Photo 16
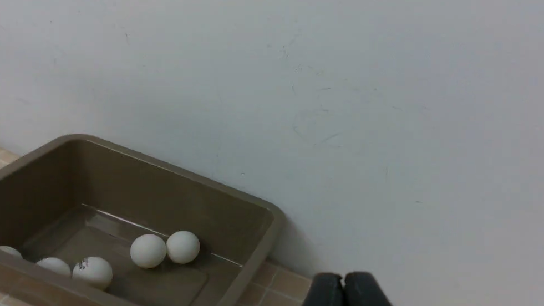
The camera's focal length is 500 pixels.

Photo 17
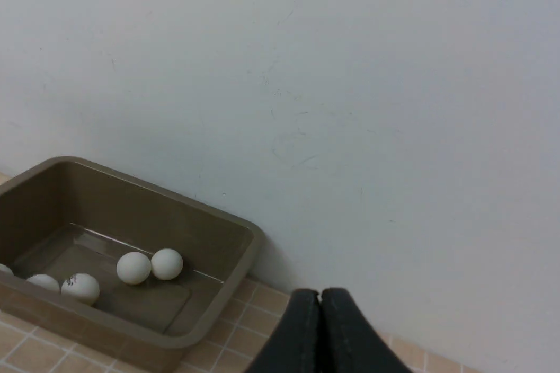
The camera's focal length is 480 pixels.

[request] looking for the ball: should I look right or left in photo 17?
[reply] Left
